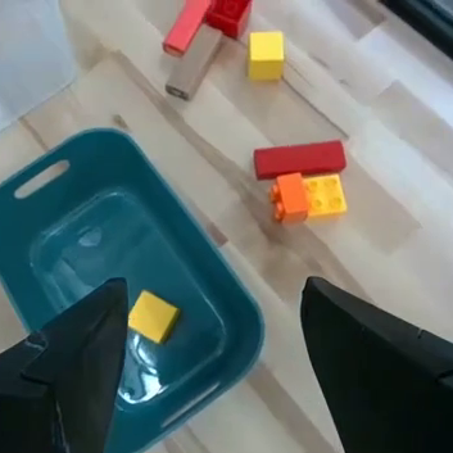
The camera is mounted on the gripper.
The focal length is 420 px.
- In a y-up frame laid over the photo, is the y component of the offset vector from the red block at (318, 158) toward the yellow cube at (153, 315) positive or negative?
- Negative.
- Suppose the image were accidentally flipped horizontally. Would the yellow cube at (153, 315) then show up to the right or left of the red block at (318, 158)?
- Right.
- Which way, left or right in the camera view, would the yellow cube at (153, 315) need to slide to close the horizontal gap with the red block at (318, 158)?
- Right.
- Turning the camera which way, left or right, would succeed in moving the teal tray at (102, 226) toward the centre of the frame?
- Left.
